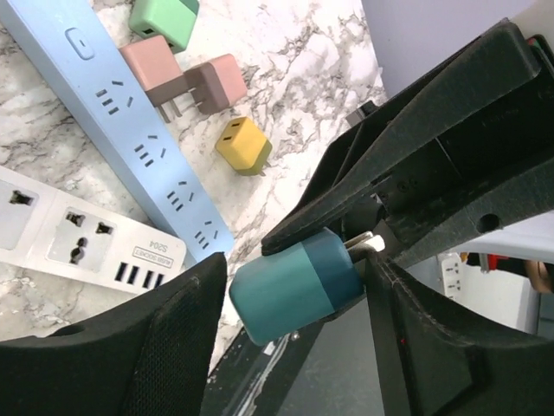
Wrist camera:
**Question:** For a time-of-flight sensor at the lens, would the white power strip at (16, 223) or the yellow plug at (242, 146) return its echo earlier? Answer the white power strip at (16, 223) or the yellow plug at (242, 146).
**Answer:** The white power strip

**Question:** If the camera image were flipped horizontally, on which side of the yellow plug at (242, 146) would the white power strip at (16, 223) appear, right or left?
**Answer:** Right

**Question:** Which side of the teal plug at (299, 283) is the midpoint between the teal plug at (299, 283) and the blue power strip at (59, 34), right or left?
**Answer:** Left

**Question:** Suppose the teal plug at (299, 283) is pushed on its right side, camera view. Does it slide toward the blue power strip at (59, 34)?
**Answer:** Yes

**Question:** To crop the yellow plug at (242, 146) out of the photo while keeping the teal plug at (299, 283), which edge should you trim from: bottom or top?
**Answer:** Top

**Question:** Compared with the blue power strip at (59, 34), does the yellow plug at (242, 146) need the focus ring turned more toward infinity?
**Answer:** Yes

